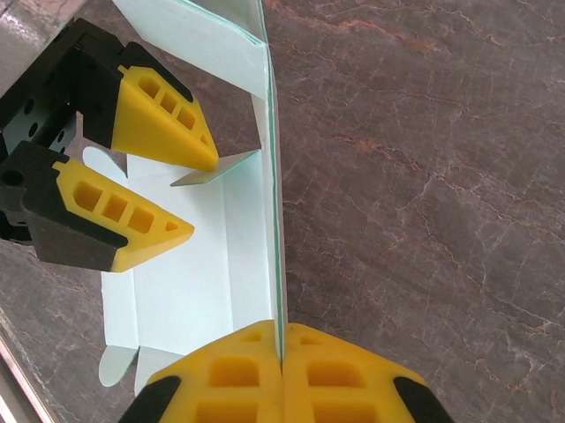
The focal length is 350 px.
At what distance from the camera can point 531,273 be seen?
0.874 ft

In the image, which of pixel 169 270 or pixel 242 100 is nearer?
pixel 169 270

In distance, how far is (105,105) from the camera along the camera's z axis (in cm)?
17.1

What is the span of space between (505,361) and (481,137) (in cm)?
17.8

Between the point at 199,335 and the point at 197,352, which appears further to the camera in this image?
the point at 199,335

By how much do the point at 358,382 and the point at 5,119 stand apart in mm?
144

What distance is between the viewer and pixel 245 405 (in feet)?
0.190

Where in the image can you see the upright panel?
(266, 132)

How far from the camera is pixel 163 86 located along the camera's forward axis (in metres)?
0.173

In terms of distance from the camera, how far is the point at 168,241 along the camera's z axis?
15.7 cm

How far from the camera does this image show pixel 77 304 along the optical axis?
0.310m

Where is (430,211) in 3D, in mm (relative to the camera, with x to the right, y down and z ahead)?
(118, 2, 282)

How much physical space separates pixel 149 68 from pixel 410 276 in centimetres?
23.5

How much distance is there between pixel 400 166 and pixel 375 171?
0.021 meters

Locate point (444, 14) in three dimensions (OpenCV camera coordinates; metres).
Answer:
(0.139, -0.171, 0.300)

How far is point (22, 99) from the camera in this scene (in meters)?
0.129

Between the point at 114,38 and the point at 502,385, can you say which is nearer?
the point at 114,38

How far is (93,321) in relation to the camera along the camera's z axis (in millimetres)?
306
